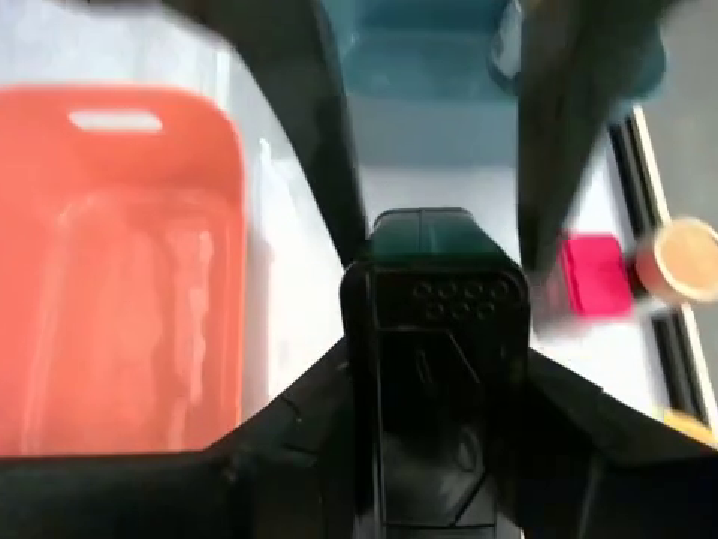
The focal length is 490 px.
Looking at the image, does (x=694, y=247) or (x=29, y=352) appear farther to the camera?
(x=29, y=352)

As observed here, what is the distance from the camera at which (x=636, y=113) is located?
0.478 meters

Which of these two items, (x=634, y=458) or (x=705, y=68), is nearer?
(x=634, y=458)

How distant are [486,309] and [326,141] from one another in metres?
0.052

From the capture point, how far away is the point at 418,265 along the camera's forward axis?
0.077 metres

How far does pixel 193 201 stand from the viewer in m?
0.426

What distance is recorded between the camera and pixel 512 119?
355mm

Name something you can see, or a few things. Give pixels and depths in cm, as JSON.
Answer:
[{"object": "dark spice container", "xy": [431, 324], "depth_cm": 7.7}]

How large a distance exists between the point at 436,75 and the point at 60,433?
451mm

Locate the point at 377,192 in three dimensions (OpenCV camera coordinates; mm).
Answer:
(18, -71, 447)

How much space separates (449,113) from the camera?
34.4 cm

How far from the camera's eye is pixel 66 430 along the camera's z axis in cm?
36.8

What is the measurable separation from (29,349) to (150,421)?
0.107 metres

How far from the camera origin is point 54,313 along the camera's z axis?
39.4 cm

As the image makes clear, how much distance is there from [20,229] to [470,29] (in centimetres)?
44.5

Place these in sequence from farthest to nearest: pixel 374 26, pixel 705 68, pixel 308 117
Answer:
pixel 705 68 → pixel 374 26 → pixel 308 117

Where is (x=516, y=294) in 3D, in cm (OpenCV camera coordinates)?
(2.5, 0.4, 7.6)

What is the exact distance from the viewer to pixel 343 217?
0.371 feet
